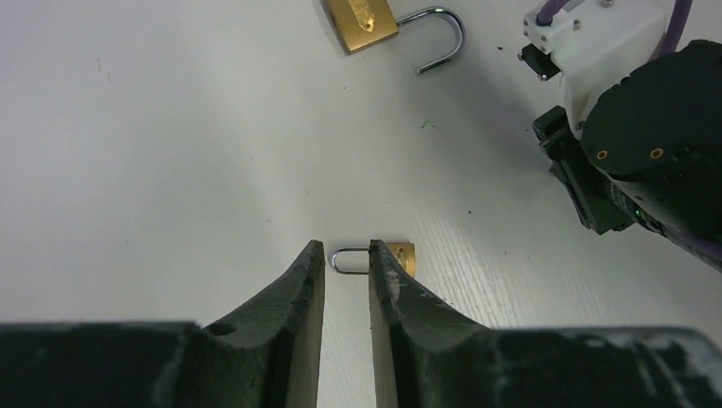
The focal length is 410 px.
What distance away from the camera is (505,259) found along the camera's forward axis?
0.370m

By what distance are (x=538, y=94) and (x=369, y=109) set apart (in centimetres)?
15.9

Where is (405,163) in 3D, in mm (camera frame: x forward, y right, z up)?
(374, 40, 37)

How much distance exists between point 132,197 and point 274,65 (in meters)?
0.177

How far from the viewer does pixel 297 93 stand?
0.376 metres

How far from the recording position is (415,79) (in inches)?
14.99

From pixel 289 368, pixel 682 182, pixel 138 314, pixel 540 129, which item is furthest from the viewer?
pixel 138 314

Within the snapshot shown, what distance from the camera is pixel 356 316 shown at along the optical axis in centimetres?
36.3

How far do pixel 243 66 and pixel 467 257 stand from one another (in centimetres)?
27.0

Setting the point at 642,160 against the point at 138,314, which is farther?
the point at 138,314

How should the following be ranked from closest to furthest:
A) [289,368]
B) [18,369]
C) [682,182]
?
[18,369], [289,368], [682,182]

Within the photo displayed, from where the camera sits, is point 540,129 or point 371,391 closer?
point 540,129

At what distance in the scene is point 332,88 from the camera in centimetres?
37.8

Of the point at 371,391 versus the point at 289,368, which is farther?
the point at 371,391

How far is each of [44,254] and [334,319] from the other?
26.7 centimetres

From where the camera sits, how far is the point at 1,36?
0.372 meters

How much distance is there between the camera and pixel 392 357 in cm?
7.1

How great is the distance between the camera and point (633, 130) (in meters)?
0.162

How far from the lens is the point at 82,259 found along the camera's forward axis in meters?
0.359

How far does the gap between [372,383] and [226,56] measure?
32.5 cm

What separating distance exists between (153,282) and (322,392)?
178 millimetres

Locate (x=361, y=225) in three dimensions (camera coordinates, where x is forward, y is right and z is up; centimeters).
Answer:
(36.9, 0.0, -1.9)

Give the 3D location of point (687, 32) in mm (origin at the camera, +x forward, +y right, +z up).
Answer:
(392, 311, 164)
